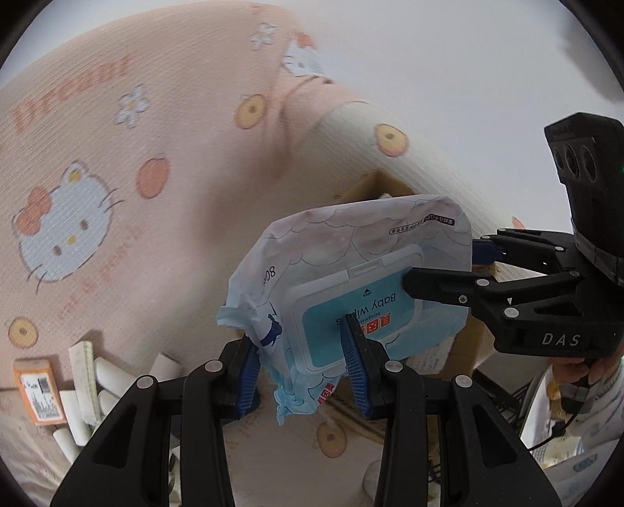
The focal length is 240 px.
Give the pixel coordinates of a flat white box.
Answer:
(86,374)

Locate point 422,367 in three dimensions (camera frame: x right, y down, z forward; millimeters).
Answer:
(148, 140, 266)

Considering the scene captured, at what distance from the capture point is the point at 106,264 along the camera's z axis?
0.287 meters

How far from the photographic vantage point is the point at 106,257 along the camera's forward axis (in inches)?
11.18

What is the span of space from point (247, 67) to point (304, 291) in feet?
1.365

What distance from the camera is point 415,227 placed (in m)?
0.134

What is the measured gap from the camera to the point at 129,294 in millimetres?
331

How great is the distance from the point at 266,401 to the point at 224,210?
13.94 inches

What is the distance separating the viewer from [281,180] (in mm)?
495

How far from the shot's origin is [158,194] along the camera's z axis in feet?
1.087

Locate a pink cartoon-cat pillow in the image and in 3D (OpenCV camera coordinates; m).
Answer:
(117, 176), at (-0.279, -0.123, 0.250)

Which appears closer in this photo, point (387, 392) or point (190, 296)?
point (387, 392)

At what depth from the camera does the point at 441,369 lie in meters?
0.259

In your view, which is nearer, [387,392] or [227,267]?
[387,392]

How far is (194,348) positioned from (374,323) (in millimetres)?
313

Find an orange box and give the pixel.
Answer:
[39,390]

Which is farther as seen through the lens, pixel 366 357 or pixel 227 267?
pixel 227 267

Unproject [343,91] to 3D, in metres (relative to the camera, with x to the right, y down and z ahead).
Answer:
(0.062, -0.300, 0.347)

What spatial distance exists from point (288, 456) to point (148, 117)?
1.790 feet

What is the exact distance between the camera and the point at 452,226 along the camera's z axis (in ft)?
0.448
